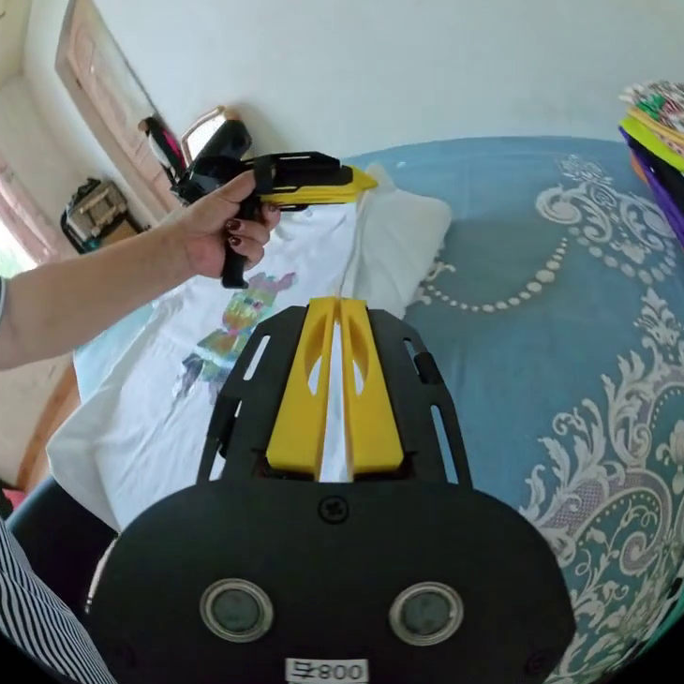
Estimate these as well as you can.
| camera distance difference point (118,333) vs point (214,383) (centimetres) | 31 |
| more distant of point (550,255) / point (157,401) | point (157,401) |
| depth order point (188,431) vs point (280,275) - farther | point (280,275) |
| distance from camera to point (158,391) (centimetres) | 47 |
